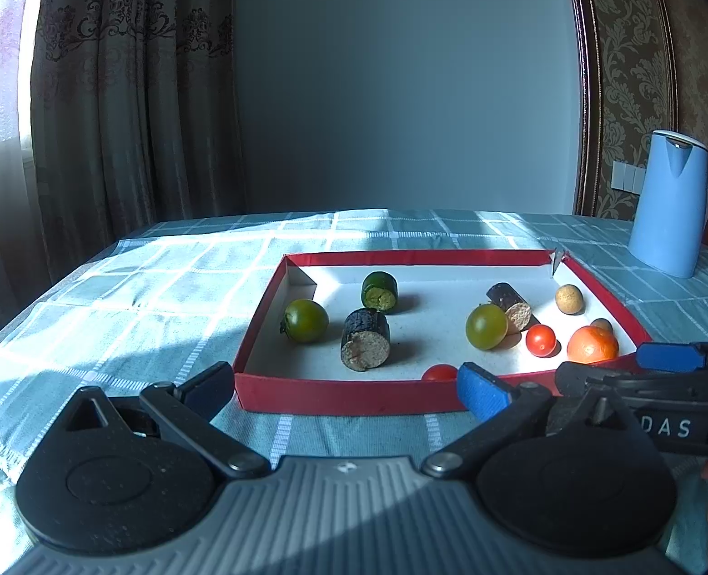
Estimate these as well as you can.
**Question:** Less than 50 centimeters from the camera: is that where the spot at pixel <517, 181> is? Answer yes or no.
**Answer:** No.

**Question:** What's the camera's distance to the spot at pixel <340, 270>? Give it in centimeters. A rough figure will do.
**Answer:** Approx. 35 centimeters.

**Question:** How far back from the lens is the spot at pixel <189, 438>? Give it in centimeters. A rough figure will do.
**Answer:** Approx. 7 centimeters.

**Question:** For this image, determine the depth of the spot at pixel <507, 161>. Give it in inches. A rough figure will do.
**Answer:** Approx. 39 inches.

